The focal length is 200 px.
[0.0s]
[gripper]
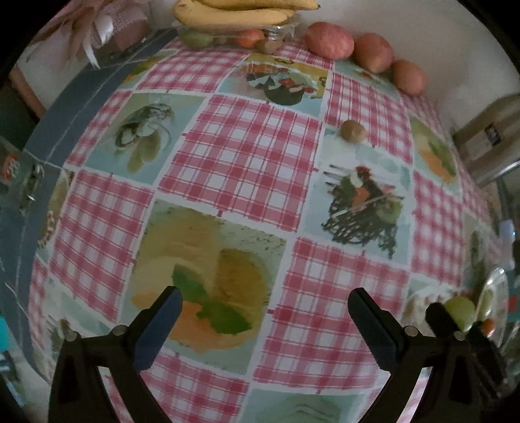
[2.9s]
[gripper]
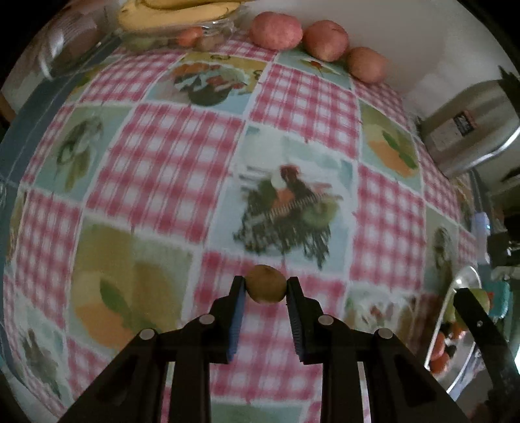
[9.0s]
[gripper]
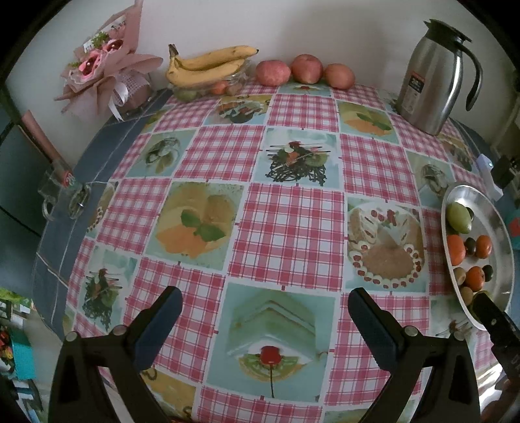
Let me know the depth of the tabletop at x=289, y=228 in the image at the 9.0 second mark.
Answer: About 0.230 m from the camera.
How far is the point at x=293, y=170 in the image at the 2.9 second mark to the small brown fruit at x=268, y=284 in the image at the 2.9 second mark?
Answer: Close to 0.111 m.
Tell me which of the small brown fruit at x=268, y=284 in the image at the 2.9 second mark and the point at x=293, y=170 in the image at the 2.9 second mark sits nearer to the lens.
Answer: The small brown fruit at x=268, y=284 in the image at the 2.9 second mark is closest.
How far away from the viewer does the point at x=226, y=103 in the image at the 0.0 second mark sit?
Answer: It's about 0.179 m away.
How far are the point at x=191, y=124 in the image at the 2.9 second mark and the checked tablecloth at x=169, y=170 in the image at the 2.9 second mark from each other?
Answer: About 0.051 m apart.
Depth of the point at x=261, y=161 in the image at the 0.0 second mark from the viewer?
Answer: It's about 0.168 m away.
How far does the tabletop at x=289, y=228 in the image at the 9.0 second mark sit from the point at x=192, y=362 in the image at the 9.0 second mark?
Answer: Close to 0.187 m.
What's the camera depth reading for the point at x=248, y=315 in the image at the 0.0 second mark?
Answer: The point at x=248, y=315 in the image at the 0.0 second mark sits about 0.140 m away.
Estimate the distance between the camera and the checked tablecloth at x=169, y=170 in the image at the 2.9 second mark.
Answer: The checked tablecloth at x=169, y=170 in the image at the 2.9 second mark sits about 0.151 m away.
